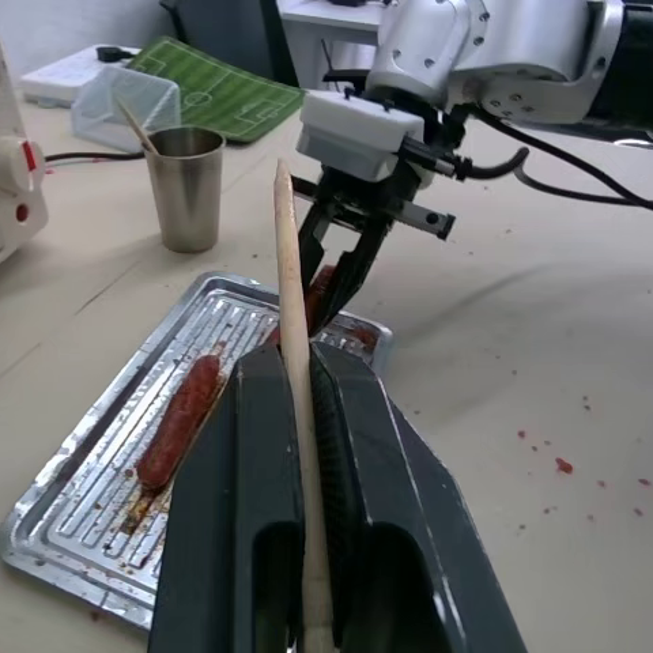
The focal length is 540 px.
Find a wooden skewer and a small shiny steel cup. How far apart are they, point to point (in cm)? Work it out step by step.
Wooden skewer: at (293, 319), depth ≈ 10.2 cm
Small shiny steel cup: at (188, 163), depth ≈ 39.1 cm
Difference in the image plane ≈ 13.1 cm
Depth difference = 39.1 - 10.2 = 28.9 cm
Straight-line distance = √(difference in the image plane² + depth difference²) = √(13.1² + 28.9²) = 31.7 cm
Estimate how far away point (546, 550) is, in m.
0.240
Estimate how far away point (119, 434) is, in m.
0.287
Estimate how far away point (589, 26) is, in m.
0.249
